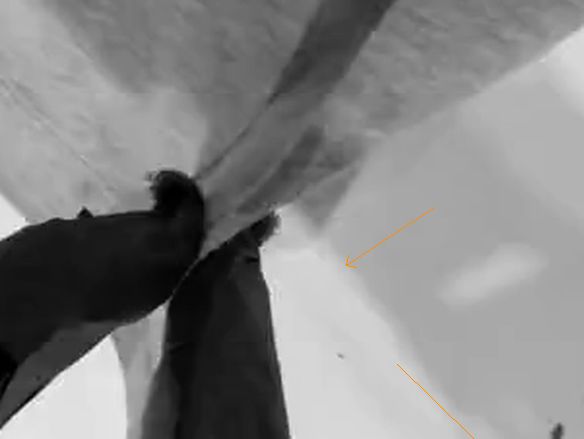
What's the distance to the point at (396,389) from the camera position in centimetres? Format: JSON {"result_cm": 23.2}
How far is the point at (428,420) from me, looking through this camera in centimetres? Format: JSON {"result_cm": 23.3}
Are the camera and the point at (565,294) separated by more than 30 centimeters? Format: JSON {"result": false}
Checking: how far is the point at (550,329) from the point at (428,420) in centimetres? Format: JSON {"result_cm": 4.1}
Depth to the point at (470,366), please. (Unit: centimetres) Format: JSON {"result_cm": 22.1}
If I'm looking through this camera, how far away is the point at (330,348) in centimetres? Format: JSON {"result_cm": 23.2}
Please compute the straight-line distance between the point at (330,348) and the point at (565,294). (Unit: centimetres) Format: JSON {"result_cm": 5.7}
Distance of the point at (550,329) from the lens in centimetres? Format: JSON {"result_cm": 20.9}
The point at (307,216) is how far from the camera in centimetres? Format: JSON {"result_cm": 21.5}
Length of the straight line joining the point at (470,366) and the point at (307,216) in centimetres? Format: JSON {"result_cm": 5.1}
